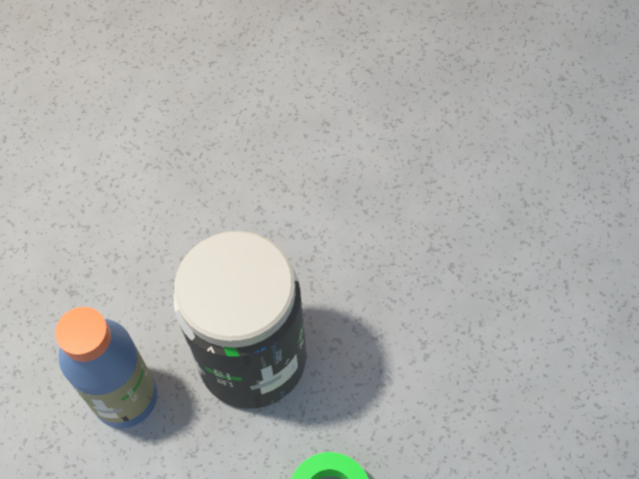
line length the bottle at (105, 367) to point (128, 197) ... 8.1 inches
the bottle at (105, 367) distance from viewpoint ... 22.7 inches
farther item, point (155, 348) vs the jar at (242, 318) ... Point (155, 348)
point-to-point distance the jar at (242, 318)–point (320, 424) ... 5.6 inches
